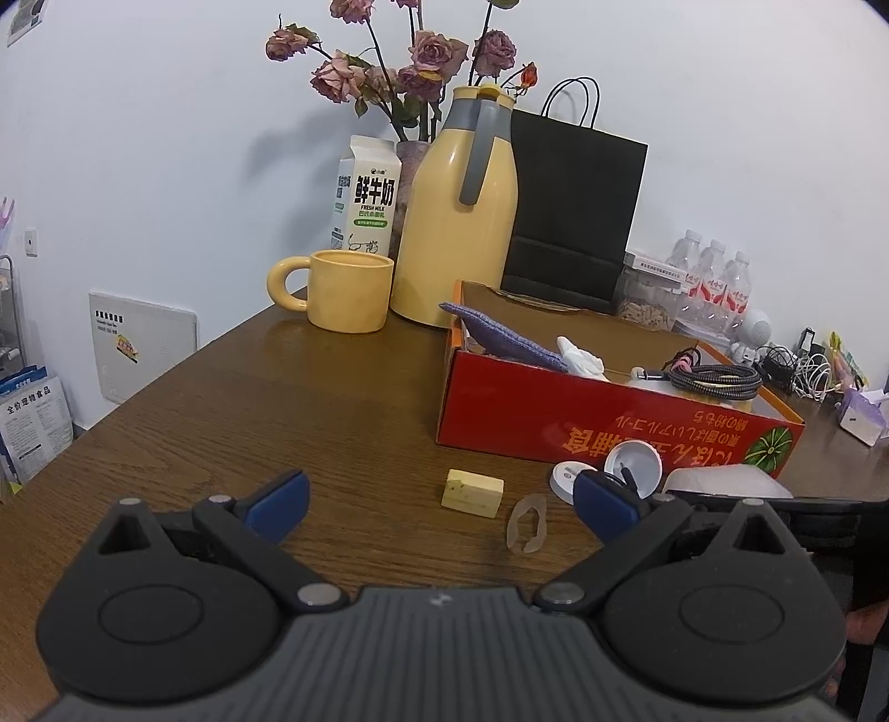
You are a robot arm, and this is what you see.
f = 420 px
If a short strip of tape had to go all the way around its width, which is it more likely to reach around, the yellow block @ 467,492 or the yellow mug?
The yellow block.
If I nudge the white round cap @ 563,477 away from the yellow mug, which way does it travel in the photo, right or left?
Right.
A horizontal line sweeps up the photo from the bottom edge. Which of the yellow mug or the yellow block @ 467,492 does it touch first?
The yellow block.
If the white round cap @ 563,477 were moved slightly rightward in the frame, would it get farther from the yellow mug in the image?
Yes.
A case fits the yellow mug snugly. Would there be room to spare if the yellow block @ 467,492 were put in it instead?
Yes.
